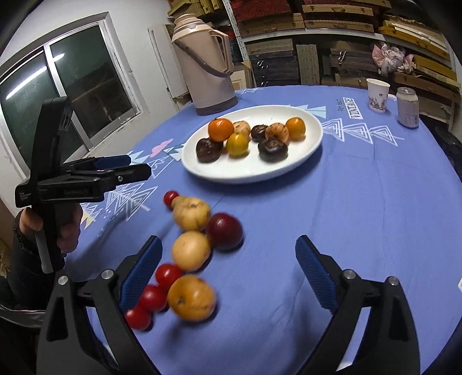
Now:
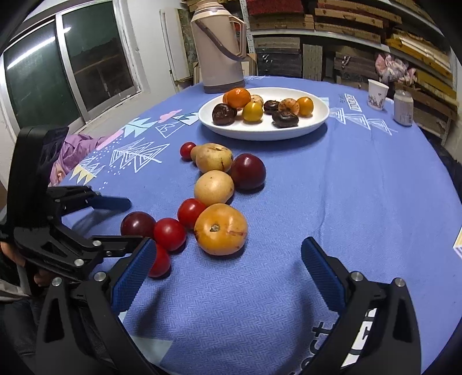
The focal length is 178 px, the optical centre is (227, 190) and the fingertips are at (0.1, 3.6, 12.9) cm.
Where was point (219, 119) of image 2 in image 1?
[203, 156]
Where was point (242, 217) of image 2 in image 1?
[207, 291]
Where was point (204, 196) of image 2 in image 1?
[179, 262]
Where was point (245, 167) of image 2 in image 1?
[219, 230]
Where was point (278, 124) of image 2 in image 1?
[264, 157]
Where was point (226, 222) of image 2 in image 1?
[190, 297]
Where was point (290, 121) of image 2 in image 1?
[278, 152]
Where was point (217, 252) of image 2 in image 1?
[188, 319]
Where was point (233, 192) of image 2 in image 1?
[209, 254]
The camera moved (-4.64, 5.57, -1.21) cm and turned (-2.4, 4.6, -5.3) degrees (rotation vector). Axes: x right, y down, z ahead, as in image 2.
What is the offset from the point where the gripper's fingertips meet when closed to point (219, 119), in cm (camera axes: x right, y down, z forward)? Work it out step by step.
In image 1: (203, 156)
Lens distortion: small
With the camera's turn undone = (203, 156) rotated by (2.4, -4.6, 5.3) degrees = (192, 145)
Disparity in x = 192 - 219 = -27 px
Pixels from centre = 192 - 227 = -35 px
Depth = (focal length × move right - pixels from centre × move ahead) / disparity = (178 × (-4.64) - (-35) × (-1.21)) / (-27) = (-825.92 - 42.35) / (-27) = -868.27 / (-27) = 32.2 cm
Right of the camera ≈ -1.6 cm
Down from the camera ≈ -13.5 cm
From the fingertips = (right, down, depth) - fingertips = (-1.6, -13.5, 32.2) - (0.1, 3.6, 12.9) = (-1.7, -17.1, 19.3) cm
Between the fingers? no
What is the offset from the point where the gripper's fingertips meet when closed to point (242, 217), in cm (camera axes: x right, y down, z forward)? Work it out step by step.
In image 1: (207, 291)
Lens distortion: too large to triangulate
Estimated depth ≈ 14.4 cm
Right of the camera = (x - centre x) × depth / focal length = (242 - 227) × 14.4 / 178 = 1.2 cm
Down from the camera = (y - centre y) × depth / focal length = (217 - 190) × 14.4 / 178 = 2.2 cm
From the fingertips = (right, down, depth) - fingertips = (1.2, 2.2, 14.4) - (0.1, 3.6, 12.9) = (1.1, -1.4, 1.5) cm
Between the fingers? no
